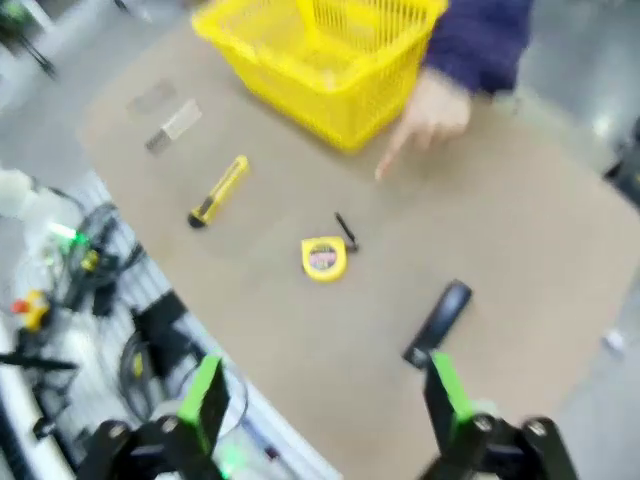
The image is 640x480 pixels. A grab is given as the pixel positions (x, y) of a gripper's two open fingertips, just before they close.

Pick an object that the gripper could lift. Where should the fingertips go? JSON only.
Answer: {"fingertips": [[300, 276], [357, 246]]}

